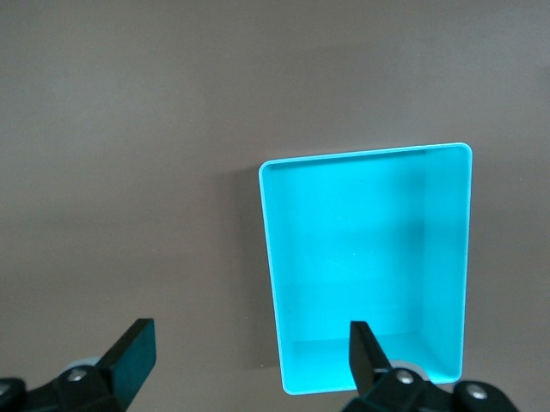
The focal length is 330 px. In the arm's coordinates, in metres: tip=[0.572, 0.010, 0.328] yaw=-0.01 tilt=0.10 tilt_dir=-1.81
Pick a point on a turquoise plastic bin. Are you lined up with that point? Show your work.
Turquoise plastic bin: pixel (367, 227)
Where the gripper would land: (270, 215)
Gap right in the picture ≈ 0.140 m
Gap up in the picture ≈ -0.043 m
Picture right, in the arm's axes = (cos(yaw), sin(yaw)) = (cos(-0.01), sin(-0.01)) = (1.000, -0.010)
Picture up, in the arm's axes = (-sin(yaw), cos(yaw)) = (0.010, 1.000)
Move = gap right · picture right + gap up · picture up = 0.140 · (1.000, -0.010) + (-0.043) · (0.010, 1.000) = (0.140, -0.044) m
Target = tip + move = (0.572, 0.010) + (0.140, -0.044) = (0.712, -0.034) m
Distance to move = √(0.140² + (-0.044)²) = 0.147 m
Lined up (within 0.02 m)? 0.147 ≥ 0.02, so no
